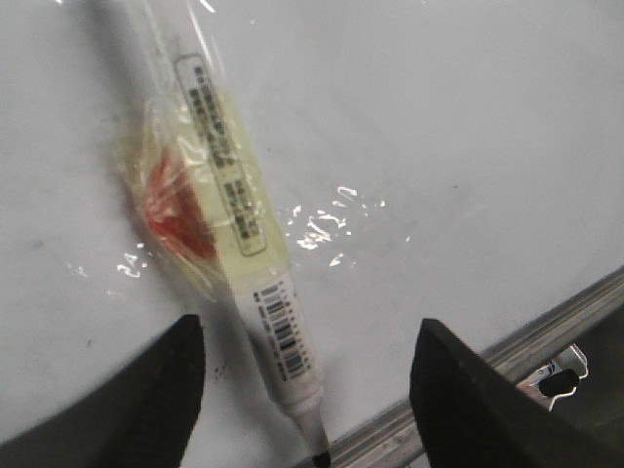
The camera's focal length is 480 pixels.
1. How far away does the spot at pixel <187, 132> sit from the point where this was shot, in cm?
11 cm
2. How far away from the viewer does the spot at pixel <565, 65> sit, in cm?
22 cm
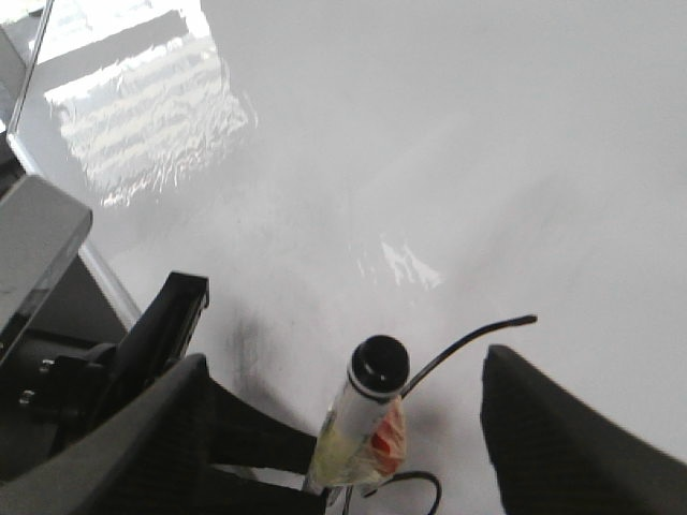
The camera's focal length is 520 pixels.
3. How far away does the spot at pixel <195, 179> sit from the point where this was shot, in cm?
39 cm
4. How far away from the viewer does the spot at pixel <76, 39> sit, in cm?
60 cm
